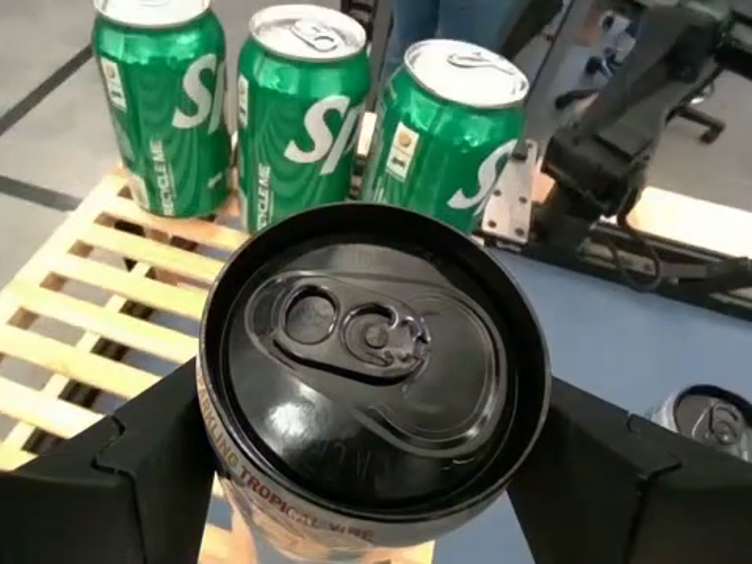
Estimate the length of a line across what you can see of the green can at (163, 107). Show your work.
Real span ≈ 5.8 cm
Edge pixels: (110, 110), (222, 104)
Apparent span = √((222 - 110)² + (110 - 104)²) = 112 px
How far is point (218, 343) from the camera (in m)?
0.08
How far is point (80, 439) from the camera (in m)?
0.07
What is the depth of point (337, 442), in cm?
7.2
